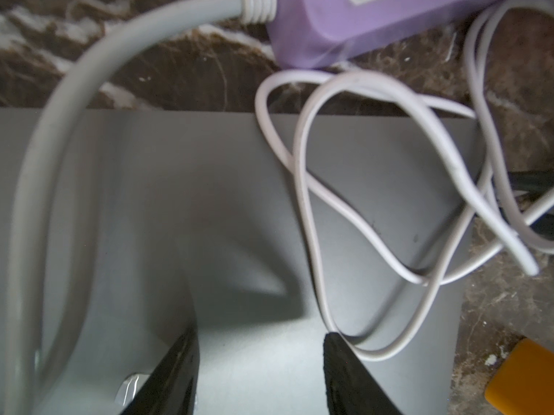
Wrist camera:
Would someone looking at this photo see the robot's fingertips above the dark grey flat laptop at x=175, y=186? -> no
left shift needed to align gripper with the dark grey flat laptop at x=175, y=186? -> yes
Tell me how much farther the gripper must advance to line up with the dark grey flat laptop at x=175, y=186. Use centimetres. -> 1.8 centimetres
